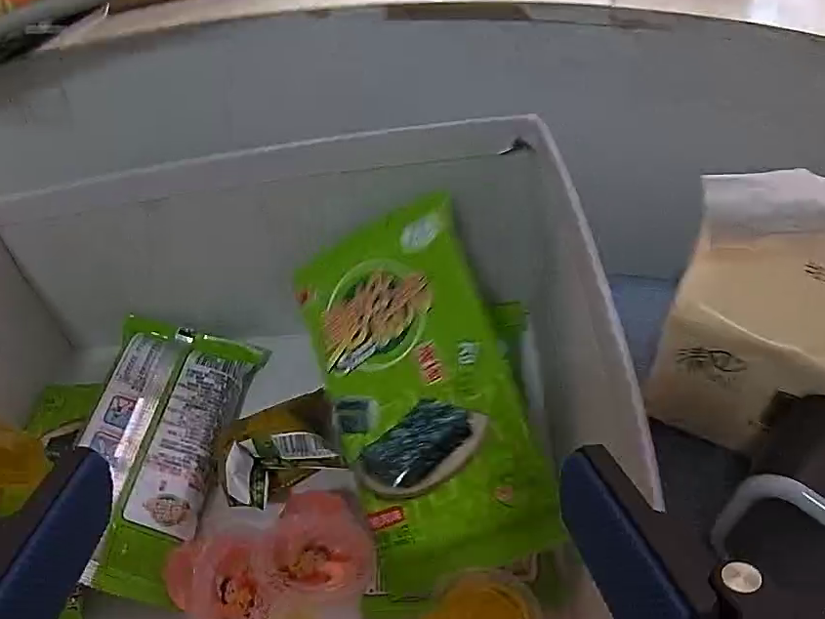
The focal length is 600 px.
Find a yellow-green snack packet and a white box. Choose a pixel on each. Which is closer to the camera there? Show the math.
Yellow-green snack packet: at (457, 487), depth ≈ 20.6 cm
White box: at (23, 302), depth ≈ 31.9 cm
Compare the depths: 20.6 < 31.9
Closer to the camera: yellow-green snack packet
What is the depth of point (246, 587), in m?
0.213
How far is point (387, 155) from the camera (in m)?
0.249
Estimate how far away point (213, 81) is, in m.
0.433
